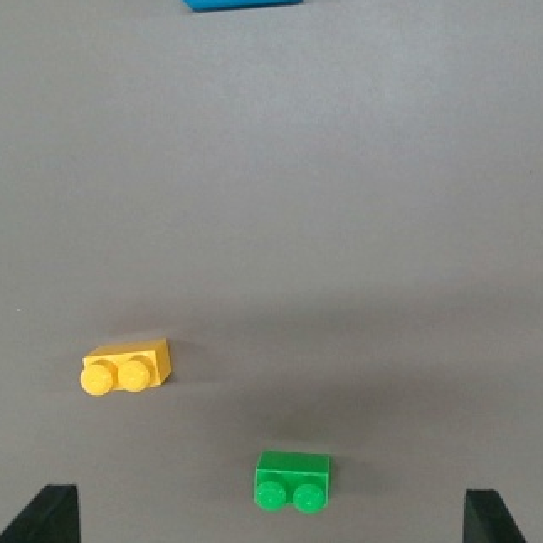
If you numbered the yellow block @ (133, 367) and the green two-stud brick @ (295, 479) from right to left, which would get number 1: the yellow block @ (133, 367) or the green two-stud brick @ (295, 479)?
the green two-stud brick

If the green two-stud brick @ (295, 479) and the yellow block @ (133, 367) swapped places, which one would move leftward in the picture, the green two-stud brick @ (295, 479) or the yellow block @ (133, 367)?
the green two-stud brick

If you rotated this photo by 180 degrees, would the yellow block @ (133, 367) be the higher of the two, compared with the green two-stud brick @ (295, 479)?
no

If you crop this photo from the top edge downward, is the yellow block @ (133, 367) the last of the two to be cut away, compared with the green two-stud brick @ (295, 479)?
no

